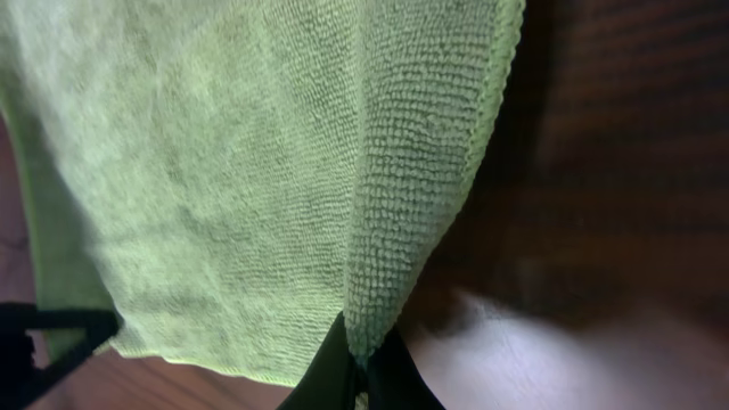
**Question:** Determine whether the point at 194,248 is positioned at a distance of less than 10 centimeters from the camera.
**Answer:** no

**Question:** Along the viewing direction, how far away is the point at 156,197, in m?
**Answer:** 0.174 meters

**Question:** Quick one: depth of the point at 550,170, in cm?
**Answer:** 8.6 centimeters

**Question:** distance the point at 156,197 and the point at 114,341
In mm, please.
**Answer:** 118 millimeters

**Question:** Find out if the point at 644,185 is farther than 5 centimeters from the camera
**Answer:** yes

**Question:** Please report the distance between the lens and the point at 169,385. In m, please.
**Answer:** 0.210 meters

